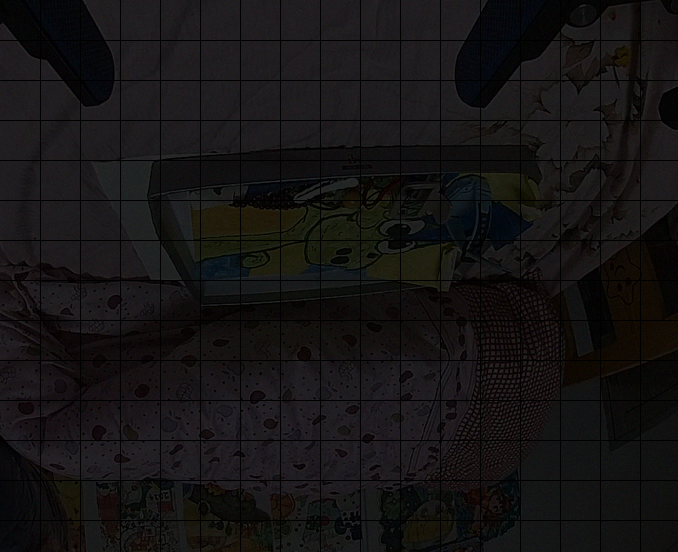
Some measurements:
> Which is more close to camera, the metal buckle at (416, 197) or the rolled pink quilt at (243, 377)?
metal buckle
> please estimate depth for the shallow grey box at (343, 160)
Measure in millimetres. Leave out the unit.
312
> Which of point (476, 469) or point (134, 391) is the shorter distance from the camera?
point (134, 391)
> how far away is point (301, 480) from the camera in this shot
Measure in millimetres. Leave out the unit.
598
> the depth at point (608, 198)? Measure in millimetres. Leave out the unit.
421
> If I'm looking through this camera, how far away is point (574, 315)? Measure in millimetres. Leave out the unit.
1460
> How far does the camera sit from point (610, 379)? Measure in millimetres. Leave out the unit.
1382
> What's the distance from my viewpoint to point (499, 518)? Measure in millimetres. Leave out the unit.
1144
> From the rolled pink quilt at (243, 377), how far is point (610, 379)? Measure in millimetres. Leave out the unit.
1573
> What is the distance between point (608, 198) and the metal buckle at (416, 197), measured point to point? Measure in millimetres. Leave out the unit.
276
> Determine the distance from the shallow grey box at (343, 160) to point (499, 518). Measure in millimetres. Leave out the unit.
1364
